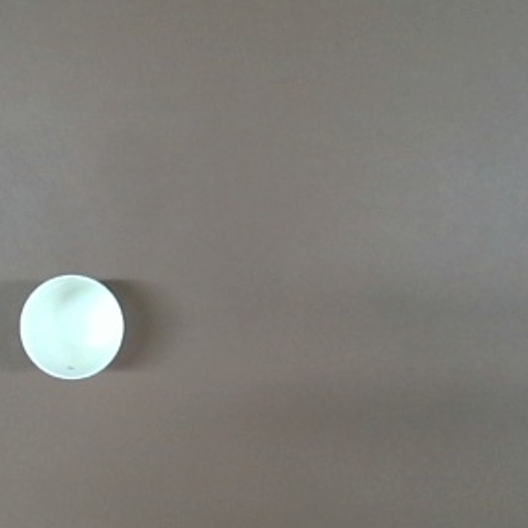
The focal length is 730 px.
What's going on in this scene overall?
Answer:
The camera looks down on a plain, dull brown-gray surface that is almost entirely bare. A single pale, round item, which looks like a cup or bowl, sits toward the left and casts soft shadows on both sides.
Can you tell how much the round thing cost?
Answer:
No, the photo gives no sign of its price.
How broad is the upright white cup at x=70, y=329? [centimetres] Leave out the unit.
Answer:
7.7
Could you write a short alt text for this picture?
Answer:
A round white object, like a cup or bowl seen from above, on a plain grayish-brown surface.
